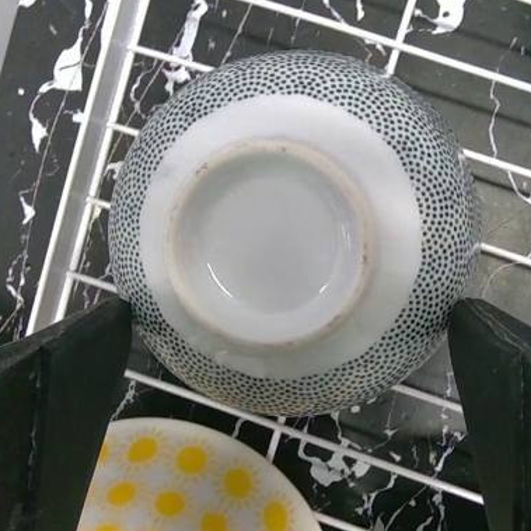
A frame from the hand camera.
1. To get to the yellow-sun bowl near [185, 506], must the dotted bowl near [292, 234] move right or left in the picture?
A) right
B) left
B
2. On screen, must the dotted bowl near [292, 234] move down or up to reach the yellow-sun bowl near [185, 506]?
A) down
B) up
A
